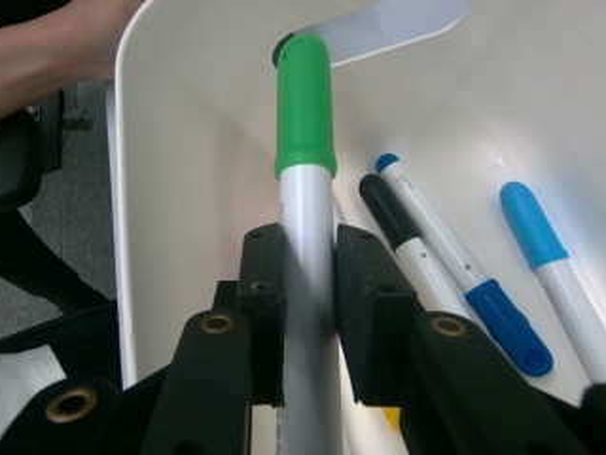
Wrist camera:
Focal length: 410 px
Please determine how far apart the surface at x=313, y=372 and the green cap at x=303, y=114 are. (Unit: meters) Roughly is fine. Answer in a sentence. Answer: The distance of the surface at x=313, y=372 from the green cap at x=303, y=114 is about 0.07 meters.
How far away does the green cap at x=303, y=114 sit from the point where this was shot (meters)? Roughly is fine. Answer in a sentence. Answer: In camera coordinates, the green cap at x=303, y=114 has a depth of 0.12 meters.
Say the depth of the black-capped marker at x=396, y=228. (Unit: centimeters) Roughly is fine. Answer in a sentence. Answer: The black-capped marker at x=396, y=228 appears at a camera distance of 23 centimeters.
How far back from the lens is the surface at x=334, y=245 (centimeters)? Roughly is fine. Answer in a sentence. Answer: The z-distance from the camera to the surface at x=334, y=245 is 11 centimeters.
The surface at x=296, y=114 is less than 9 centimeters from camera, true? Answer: No
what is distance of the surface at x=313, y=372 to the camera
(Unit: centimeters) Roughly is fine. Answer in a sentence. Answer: From the viewpoint of this photo, the surface at x=313, y=372 is 9 centimeters away.
